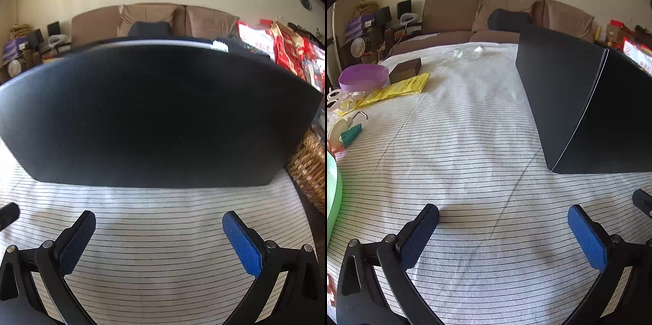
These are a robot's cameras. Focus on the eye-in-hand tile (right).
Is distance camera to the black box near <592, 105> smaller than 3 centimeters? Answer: No
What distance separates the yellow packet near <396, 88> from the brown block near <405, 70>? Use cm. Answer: Approx. 8.6 centimeters
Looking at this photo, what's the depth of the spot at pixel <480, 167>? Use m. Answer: Approx. 0.143 meters
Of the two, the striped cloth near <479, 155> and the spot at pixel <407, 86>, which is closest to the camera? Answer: The striped cloth near <479, 155>
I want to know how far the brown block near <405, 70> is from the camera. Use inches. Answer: Approx. 10.6 inches
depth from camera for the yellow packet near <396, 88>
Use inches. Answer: Approx. 9.0 inches
